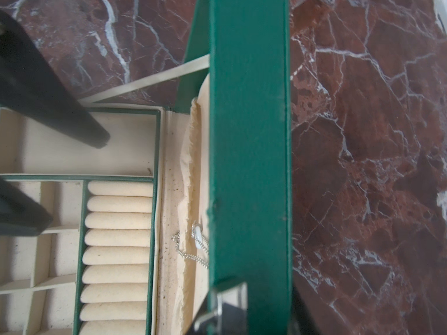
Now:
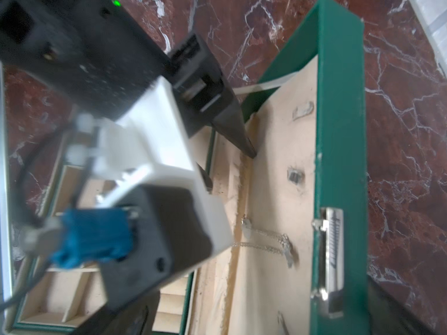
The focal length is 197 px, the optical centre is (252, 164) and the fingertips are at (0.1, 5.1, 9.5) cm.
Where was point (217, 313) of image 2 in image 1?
[178, 321]
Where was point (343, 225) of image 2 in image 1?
[246, 296]
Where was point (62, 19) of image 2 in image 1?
out of view
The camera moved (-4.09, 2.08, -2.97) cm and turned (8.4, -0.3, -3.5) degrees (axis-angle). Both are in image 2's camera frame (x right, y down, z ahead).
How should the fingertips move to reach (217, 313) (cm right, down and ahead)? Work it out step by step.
Same point in image 1: (178, 321)
Lens distortion: small
With the camera's turn undone = (178, 321) rotated by (-8.4, 0.3, 3.5) degrees = (157, 369)
Parallax in x = 157 - 217 = -60 px
Pixels from centre = 157 - 252 = -95 px
Depth = (focal length * move right - pixels from centre * move ahead) / parallax = (197 * (-4.09) - (-95) * (-2.97)) / (-60) = (-805.73 - 282.15) / (-60) = -1087.88 / (-60) = 18.1 cm
Right of the camera ≈ -3.2 cm
Down from the camera ≈ 12.8 cm
From the fingertips = (right, down, depth) - fingertips = (-3.2, 12.8, 18.1) - (0.1, 5.1, 9.5) = (-3.3, 7.7, 8.6) cm
Between the fingers? no
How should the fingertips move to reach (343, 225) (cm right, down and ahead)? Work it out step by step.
Same point in image 1: (246, 296)
Lens distortion: small
With the camera's turn undone = (246, 296) rotated by (-8.4, 0.3, 3.5) degrees = (236, 342)
Parallax in y = 342 - 225 = 117 px
Pixels from centre = 342 - 164 = 178 px
Depth = (focal length * move down - pixels from centre * move ahead) / parallax = (197 * 2.08 - 178 * (-2.97)) / 117 = (409.76 - (-528.66)) / 117 = 938.42 / 117 = 8.0 cm
Right of the camera ≈ 3.7 cm
Down from the camera ≈ 2.3 cm
From the fingertips = (right, down, depth) - fingertips = (3.7, 2.3, 8.0) - (0.1, 5.1, 9.5) = (3.6, -2.8, -1.5) cm
Between the fingers? no
